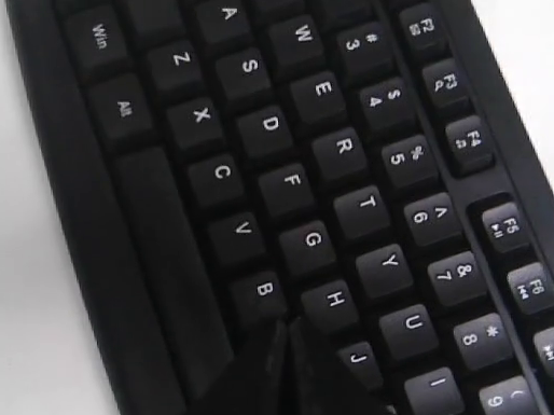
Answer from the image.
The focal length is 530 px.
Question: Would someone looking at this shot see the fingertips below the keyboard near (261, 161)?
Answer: Yes.

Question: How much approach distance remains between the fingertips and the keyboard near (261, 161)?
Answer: Roughly 6.1 cm.

